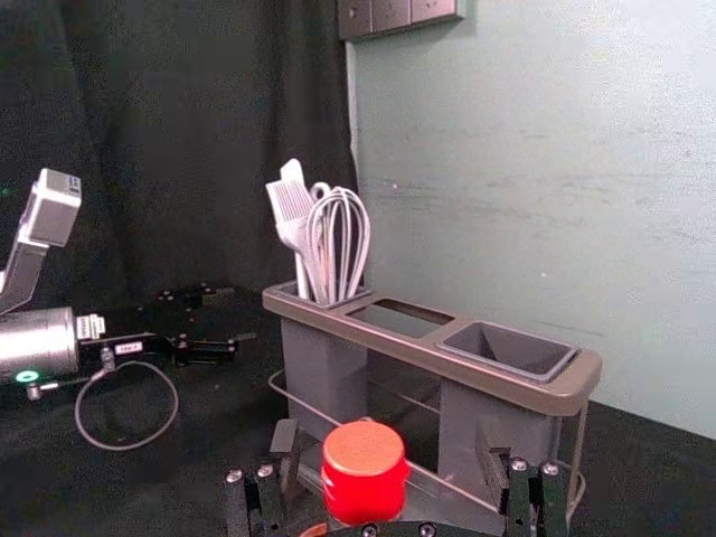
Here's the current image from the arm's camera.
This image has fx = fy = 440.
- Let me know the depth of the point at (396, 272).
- ~38.8in.
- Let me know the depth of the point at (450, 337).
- ~10.2in.
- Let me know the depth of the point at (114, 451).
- ~16.0in.
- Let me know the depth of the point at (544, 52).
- ~27.0in.
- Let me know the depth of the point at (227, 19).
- ~31.0in.
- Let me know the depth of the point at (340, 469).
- ~5.7in.
